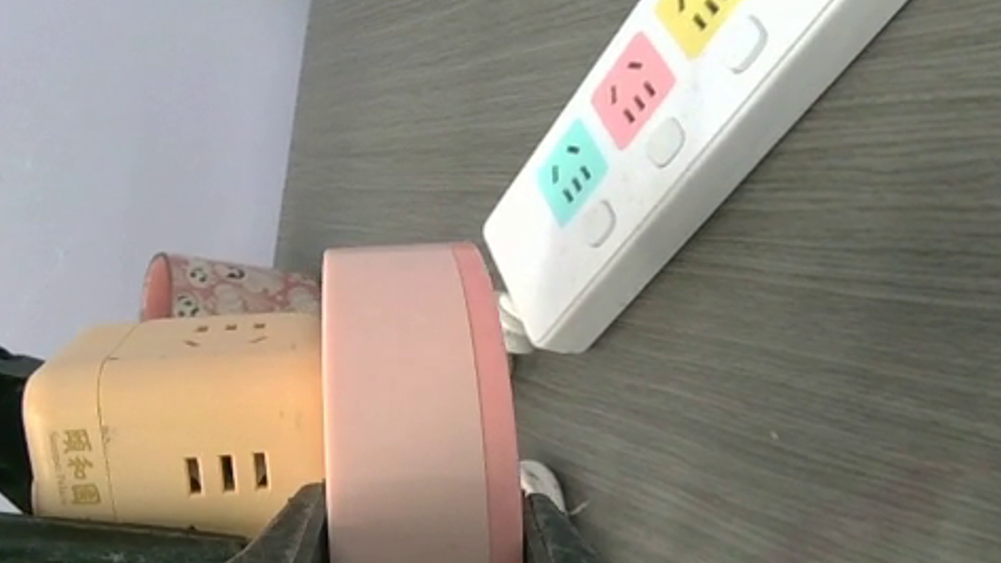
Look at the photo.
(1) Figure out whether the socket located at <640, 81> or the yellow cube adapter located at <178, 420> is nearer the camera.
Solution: yellow cube adapter
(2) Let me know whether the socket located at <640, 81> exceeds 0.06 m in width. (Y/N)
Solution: N.
